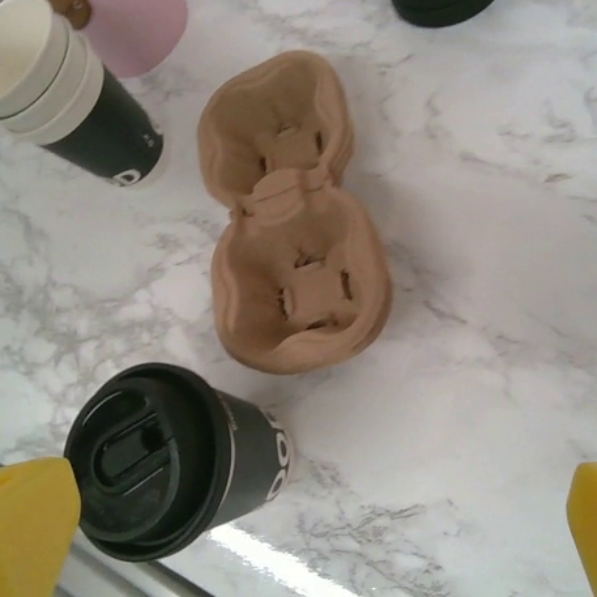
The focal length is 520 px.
Sorting detections by x ascending, would the cup come after or before an object sitting exactly at the image centre? Before.
After flipping this image so top swaps with bottom, is the black lid on the left or right? Left.
If you swept your gaze across the photo from one side edge to the other, which edge, right or left, should you start from to reach the black lid as early as possible? Left.
Judging by the camera image, is 'the gripper is not to the right of the cup' false or true? False.
